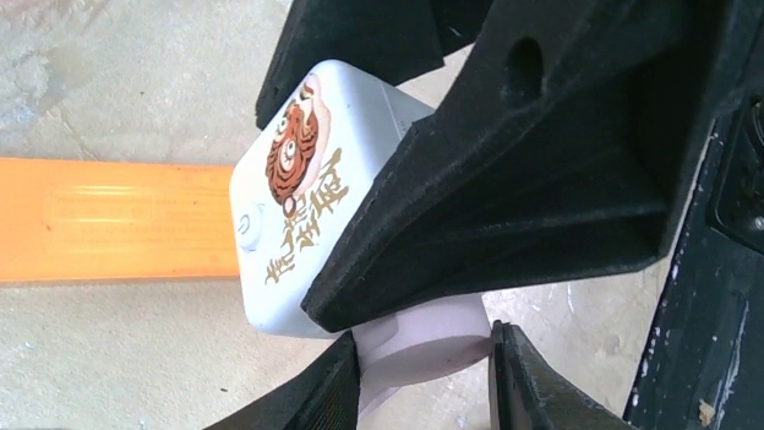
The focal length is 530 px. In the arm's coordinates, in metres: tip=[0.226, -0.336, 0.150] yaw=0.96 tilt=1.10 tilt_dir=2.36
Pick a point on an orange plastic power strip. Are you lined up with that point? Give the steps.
Orange plastic power strip: pixel (41, 219)
Spot straight below the gripper: (434, 334)
Gap right in the image ≈ -0.137 m
Gap up in the image ≈ 0.048 m
Image right, in the arm's axes = (cos(yaw), sin(yaw)) = (cos(0.96), sin(0.96)) = (0.574, 0.819)
Image up, in the arm's axes = (-sin(yaw), cos(yaw)) = (-0.819, 0.574)
Move = gap right × image right + gap up × image up = -0.137 × (0.574, 0.819) + 0.048 × (-0.819, 0.574) = (-0.118, -0.085) m
Goal = tip + move = (0.226, -0.336) + (-0.118, -0.085) = (0.108, -0.421) m
Distance to move = √((-0.118)² + (-0.085)²) = 0.145 m
Lined up (within 0.02 m)? 0.145 ≥ 0.02, so no
